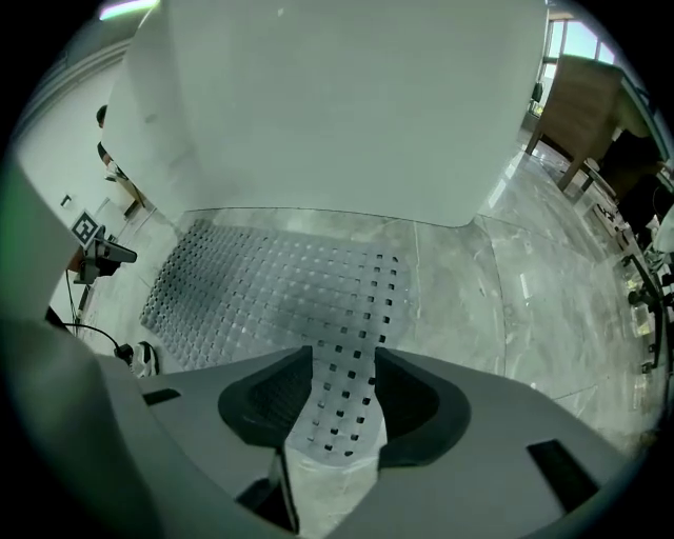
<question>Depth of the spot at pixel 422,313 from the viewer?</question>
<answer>Roughly 0.223 m.</answer>
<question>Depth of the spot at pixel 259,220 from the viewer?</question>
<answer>Roughly 0.376 m.</answer>
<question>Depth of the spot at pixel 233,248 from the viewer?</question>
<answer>Roughly 0.338 m.</answer>
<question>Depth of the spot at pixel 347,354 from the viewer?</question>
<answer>Roughly 0.207 m.</answer>
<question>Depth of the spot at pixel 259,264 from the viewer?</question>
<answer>Roughly 0.302 m.</answer>
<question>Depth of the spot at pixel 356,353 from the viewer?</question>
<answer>Roughly 0.209 m.</answer>
